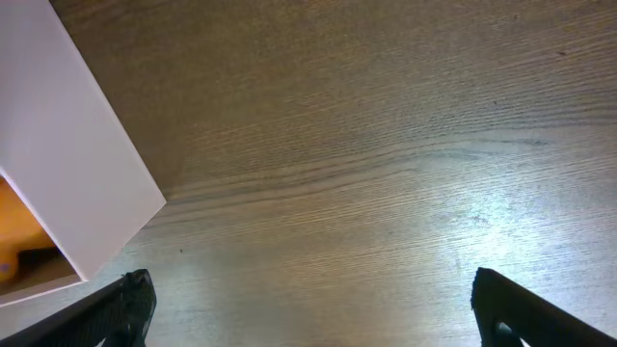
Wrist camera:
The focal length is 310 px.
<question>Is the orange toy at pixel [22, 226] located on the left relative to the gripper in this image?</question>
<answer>yes</answer>
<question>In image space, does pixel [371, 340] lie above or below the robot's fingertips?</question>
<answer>below</answer>
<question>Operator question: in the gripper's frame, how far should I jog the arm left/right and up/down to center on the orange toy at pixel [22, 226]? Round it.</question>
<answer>21 cm to the left and 6 cm down</answer>
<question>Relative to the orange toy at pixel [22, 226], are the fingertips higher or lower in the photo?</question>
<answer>lower</answer>
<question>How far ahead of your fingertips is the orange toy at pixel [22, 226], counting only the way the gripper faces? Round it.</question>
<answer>~12 cm</answer>
